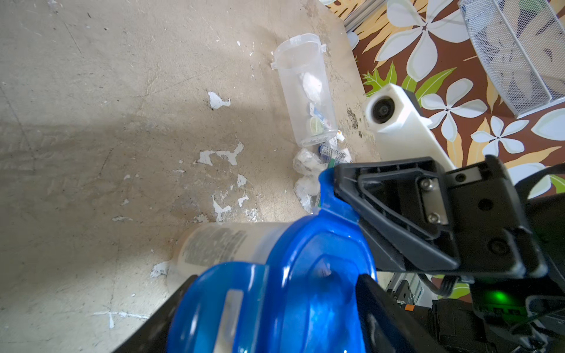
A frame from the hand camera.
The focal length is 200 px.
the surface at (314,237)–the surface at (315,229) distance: 0.4 centimeters
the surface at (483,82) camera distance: 50.2 centimeters
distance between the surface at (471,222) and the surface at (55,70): 30.8 centimeters
